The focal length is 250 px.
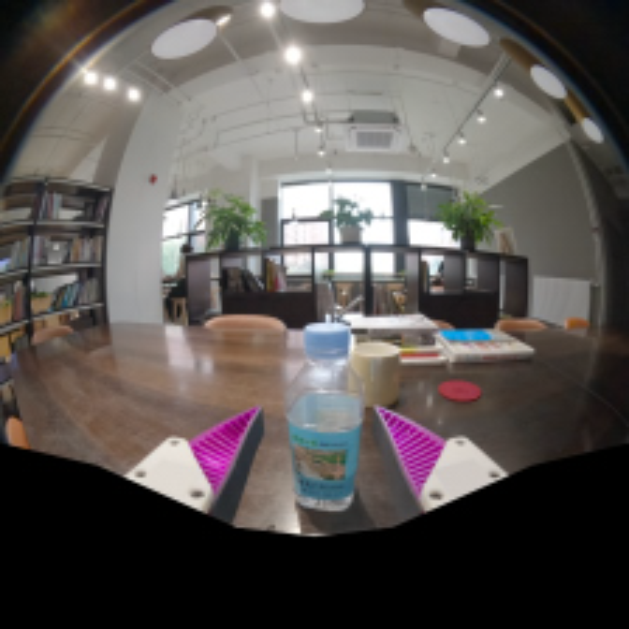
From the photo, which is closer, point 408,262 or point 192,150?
point 408,262

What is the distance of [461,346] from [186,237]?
722.8 cm

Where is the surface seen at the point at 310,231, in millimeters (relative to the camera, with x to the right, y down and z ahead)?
(-134, -2106, 6072)

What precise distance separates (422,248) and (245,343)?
142.3 centimetres

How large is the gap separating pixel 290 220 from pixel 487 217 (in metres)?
5.322

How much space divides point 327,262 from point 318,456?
6.053 m

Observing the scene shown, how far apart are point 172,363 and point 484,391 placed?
0.718 m

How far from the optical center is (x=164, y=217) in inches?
104.63

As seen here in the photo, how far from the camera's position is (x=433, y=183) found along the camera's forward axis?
5416mm

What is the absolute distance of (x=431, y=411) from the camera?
0.333m

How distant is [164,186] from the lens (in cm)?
255.0

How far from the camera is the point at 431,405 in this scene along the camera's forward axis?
0.350 m

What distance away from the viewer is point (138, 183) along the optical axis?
2.086 meters

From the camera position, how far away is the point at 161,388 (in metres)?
0.408

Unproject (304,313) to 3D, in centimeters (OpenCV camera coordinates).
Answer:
(-7.8, -0.5, 177.2)

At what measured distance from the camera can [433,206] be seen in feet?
18.204

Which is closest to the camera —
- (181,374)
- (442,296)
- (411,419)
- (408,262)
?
(411,419)

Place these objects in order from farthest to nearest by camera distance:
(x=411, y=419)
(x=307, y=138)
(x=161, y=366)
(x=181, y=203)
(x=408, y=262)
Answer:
1. (x=181, y=203)
2. (x=307, y=138)
3. (x=408, y=262)
4. (x=161, y=366)
5. (x=411, y=419)

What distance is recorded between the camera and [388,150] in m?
3.319

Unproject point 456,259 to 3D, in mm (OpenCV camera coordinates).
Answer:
(1110, -426, 1676)

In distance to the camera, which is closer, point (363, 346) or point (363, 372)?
point (363, 372)

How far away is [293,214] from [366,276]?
5159mm

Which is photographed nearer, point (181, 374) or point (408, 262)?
point (181, 374)
